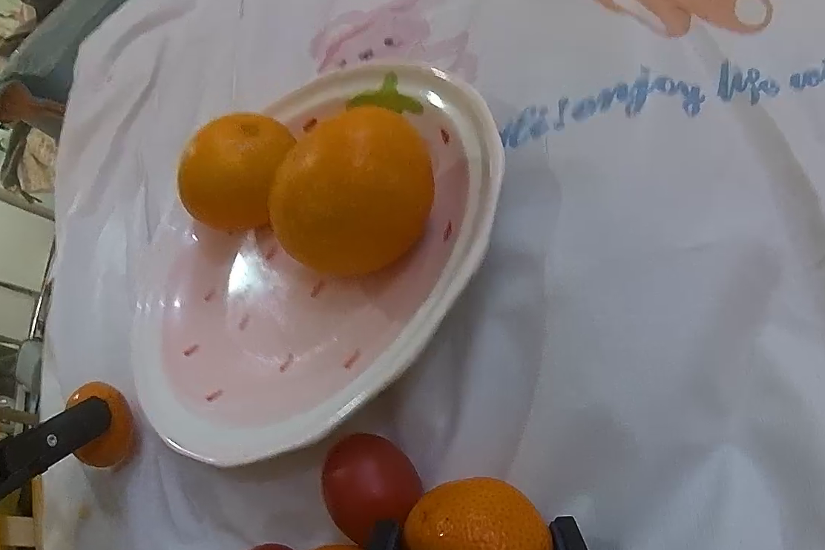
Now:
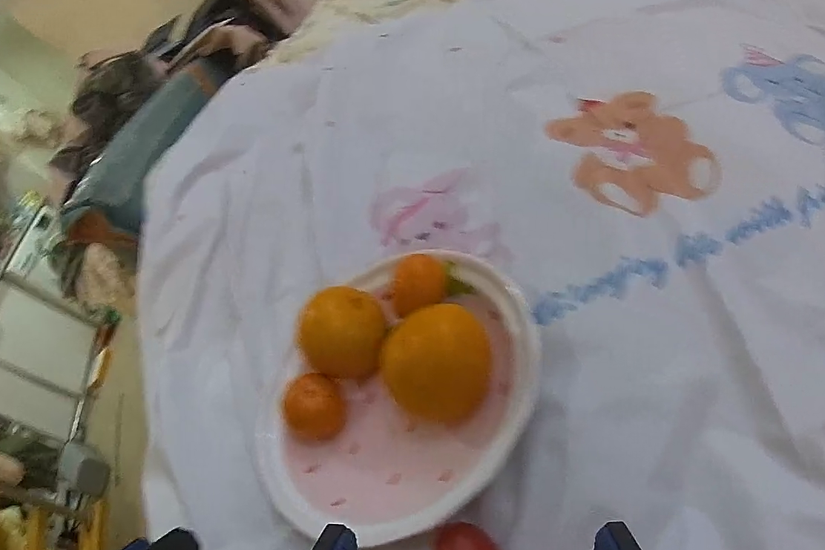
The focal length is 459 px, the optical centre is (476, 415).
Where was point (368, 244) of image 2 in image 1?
[304, 76]
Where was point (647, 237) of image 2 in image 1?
[676, 58]
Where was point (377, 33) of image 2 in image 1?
out of view
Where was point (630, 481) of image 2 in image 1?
[639, 390]
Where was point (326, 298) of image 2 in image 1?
[215, 127]
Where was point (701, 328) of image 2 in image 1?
[756, 177]
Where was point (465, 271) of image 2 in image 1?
[410, 82]
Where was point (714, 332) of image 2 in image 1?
[775, 186]
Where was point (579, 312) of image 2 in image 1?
[569, 131]
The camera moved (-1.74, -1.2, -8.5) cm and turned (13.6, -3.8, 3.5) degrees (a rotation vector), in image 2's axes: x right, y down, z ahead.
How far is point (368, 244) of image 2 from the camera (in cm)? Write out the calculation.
In image 1: (304, 76)
Lens distortion: too large to triangulate
Depth ≈ 34.6 cm
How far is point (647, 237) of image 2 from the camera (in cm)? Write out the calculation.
In image 1: (676, 58)
Lens distortion: too large to triangulate
Depth ≈ 24.0 cm
